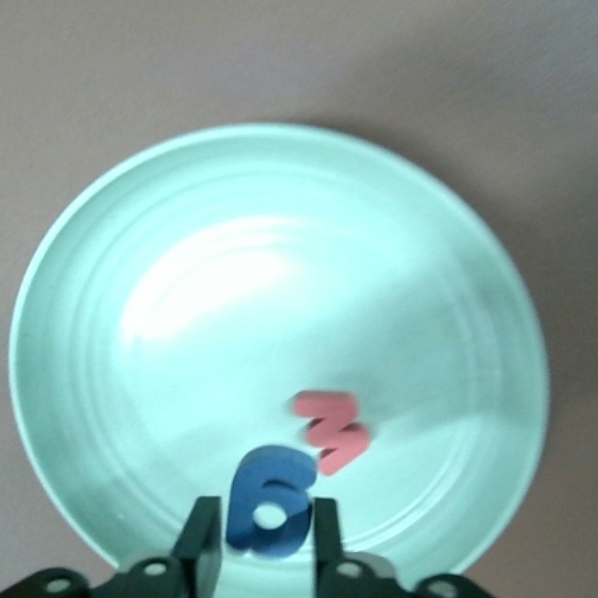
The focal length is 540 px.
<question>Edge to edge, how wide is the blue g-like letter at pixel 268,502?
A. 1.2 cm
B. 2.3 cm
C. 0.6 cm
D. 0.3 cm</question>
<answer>B. 2.3 cm</answer>
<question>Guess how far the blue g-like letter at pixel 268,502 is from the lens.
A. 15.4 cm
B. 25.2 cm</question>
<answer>A. 15.4 cm</answer>
